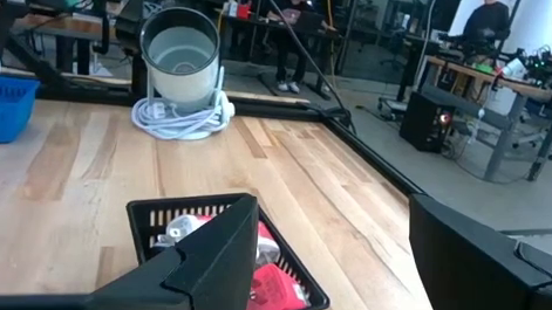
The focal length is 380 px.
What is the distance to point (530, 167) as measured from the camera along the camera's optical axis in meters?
3.208

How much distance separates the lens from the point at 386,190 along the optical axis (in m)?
0.575

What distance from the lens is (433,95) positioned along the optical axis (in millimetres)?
3319

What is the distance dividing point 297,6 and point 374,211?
3.737 m

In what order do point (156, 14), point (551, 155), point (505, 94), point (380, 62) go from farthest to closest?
1. point (380, 62)
2. point (551, 155)
3. point (505, 94)
4. point (156, 14)

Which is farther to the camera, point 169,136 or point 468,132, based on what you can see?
point 468,132

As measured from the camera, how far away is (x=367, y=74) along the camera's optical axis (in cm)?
434.4

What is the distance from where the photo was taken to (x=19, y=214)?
379 mm

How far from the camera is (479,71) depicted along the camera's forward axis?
286.0 centimetres

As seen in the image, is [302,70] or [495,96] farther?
[302,70]

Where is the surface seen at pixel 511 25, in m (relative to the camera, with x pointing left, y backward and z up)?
(-2.163, -3.310, 1.195)

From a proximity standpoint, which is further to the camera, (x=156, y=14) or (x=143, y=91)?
(x=143, y=91)

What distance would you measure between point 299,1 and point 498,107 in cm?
216.2

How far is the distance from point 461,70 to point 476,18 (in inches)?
22.28

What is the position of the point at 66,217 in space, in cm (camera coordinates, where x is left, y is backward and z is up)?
(20.4, -38.7, -6.1)

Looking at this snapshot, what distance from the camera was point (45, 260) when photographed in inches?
12.92

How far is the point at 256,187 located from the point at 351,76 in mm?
4062

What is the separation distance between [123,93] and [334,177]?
0.418 meters

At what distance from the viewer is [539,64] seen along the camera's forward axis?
2.794m

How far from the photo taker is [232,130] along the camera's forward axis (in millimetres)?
700

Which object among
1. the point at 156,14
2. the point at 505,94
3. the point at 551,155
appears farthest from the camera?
the point at 551,155

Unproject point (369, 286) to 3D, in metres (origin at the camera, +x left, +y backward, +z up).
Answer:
(-0.091, -0.364, -0.128)

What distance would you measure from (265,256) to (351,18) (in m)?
3.994
